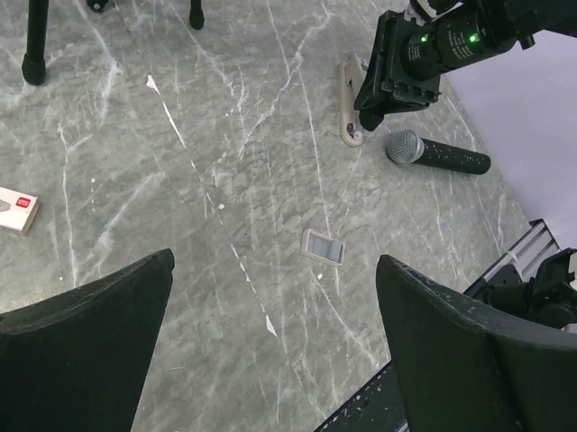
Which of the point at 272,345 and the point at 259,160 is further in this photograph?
the point at 259,160

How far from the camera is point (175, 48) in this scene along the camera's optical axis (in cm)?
42.8

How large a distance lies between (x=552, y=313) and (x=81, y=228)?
54.9 cm

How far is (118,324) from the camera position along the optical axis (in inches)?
4.06

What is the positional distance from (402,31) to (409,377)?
1.320 ft

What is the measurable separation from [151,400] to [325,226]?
26.8cm

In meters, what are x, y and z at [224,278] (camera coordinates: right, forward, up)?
(-0.066, 0.366, -0.063)

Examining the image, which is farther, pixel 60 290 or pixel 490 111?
pixel 490 111

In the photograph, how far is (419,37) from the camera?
1.221 feet

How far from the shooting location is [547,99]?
2.117 ft

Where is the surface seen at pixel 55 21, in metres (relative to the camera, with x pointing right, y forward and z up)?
(-0.243, 0.366, 0.207)

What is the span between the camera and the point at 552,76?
629 millimetres

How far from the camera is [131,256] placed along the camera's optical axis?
33.0 centimetres

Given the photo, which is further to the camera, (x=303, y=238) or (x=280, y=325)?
(x=303, y=238)

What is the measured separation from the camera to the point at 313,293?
0.411m

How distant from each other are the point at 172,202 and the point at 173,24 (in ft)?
0.783

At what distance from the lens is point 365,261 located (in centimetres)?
46.4

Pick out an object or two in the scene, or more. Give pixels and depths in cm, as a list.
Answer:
- staples (323, 247): 43.0 cm
